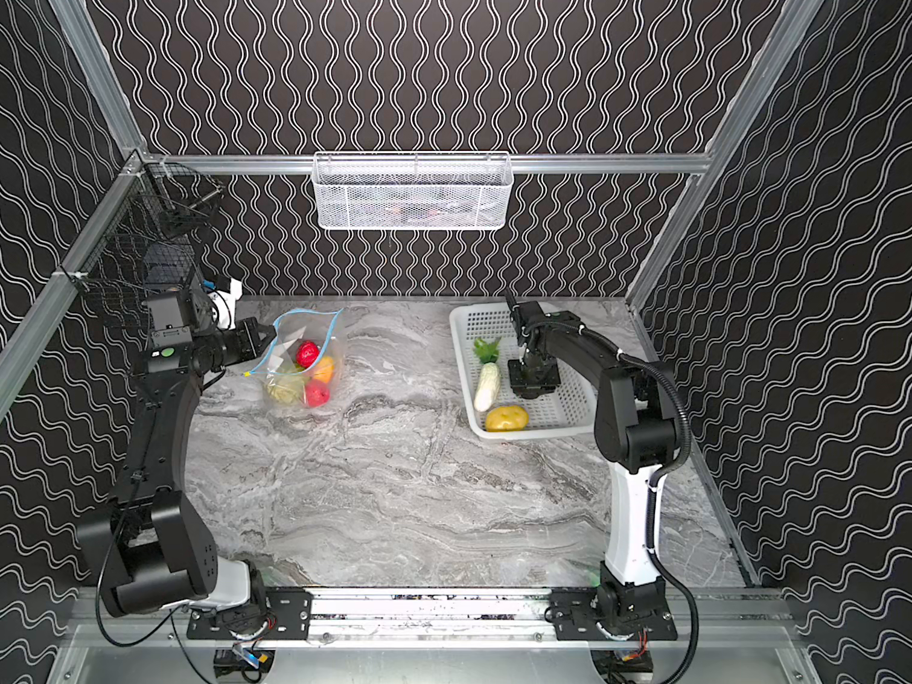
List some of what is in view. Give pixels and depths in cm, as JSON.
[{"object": "yellow toy potato", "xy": [501, 419], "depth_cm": 93.5}, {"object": "aluminium back horizontal bar", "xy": [154, 165], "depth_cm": 92.6}, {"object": "aluminium base rail", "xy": [151, 630], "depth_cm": 43.5}]
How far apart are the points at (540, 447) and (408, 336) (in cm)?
41.2
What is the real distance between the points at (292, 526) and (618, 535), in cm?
56.1
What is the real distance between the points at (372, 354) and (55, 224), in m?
0.659
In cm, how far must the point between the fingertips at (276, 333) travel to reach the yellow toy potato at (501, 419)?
48.5
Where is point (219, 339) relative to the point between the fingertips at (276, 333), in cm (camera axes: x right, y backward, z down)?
-5.5, 12.1, 1.3
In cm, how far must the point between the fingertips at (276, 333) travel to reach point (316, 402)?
21.0
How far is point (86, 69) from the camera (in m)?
0.795
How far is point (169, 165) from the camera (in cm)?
93.3
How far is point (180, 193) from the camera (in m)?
1.022
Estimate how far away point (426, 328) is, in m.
1.169
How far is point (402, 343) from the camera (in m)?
1.142
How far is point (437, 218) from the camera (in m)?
0.918
